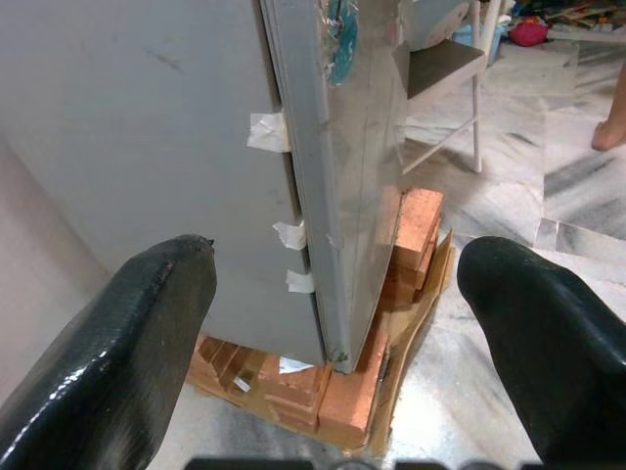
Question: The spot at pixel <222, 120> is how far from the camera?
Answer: 0.322 m.

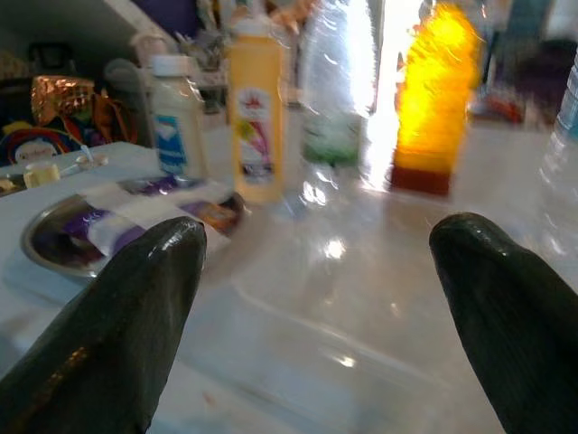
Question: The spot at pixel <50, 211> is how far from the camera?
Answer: 0.288 m.

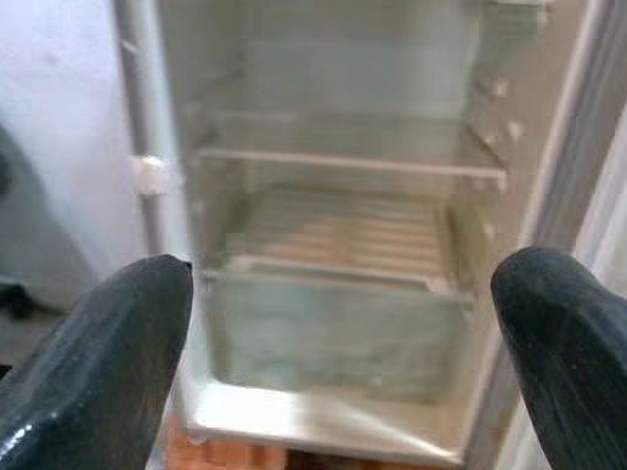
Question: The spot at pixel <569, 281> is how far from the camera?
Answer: 0.081 m.

